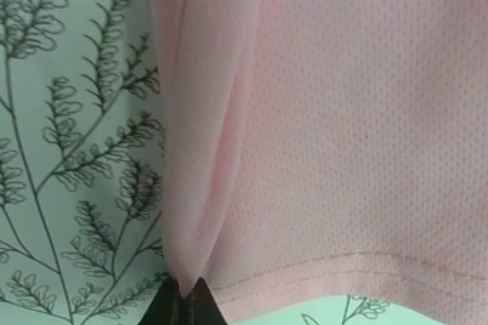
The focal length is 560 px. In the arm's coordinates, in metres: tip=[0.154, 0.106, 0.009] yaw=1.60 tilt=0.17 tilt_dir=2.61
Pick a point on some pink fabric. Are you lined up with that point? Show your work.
Pink fabric: pixel (404, 50)
Going straight down, the gripper lands at: (183, 284)
Error right in the image: about 0.043 m
Error up in the image: about 0.066 m
Image right, in the arm's axes = (cos(yaw), sin(yaw)) = (cos(1.60), sin(1.60)) = (-0.029, 1.000)
Image up, in the arm's axes = (-sin(yaw), cos(yaw)) = (-1.000, -0.029)
Move = error right * image right + error up * image up = 0.043 * (-0.029, 1.000) + 0.066 * (-1.000, -0.029) = (-0.067, 0.041) m
Target = tip + move = (0.154, 0.106) + (-0.067, 0.041) = (0.087, 0.147) m
Distance to move = sqrt((-0.067)^2 + 0.041^2) = 0.079 m
Lined up (within 0.02 m)? 0.079 >= 0.02, so no
